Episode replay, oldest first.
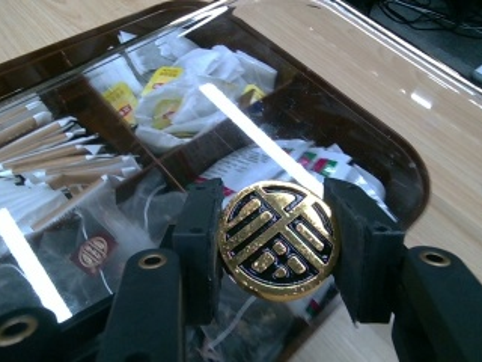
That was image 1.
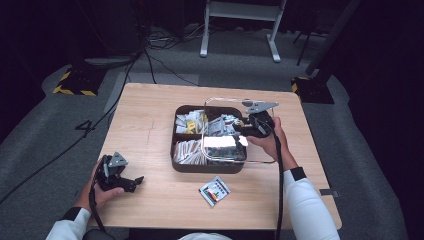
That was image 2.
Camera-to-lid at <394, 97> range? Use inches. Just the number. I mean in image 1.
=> 12.6
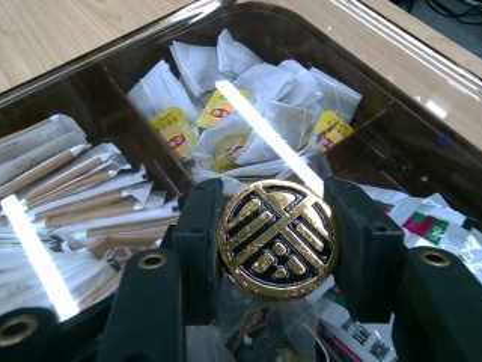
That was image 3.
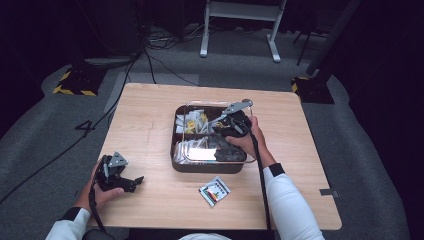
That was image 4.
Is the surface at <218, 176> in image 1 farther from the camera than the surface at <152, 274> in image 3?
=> Yes.
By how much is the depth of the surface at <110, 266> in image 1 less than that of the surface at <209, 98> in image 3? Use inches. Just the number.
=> 2.2
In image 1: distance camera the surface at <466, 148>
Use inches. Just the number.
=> 11.4
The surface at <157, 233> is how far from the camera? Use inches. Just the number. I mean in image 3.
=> 5.9
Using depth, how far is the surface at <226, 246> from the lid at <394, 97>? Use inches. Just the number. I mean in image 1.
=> 11.8
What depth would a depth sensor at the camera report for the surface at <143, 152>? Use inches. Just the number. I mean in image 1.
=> 8.0
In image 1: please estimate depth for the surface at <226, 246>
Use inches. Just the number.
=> 3.3
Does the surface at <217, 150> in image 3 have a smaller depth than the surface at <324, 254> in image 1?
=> No.
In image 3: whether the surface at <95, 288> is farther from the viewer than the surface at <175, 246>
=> Yes.
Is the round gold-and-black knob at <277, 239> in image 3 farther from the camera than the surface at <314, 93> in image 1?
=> No.
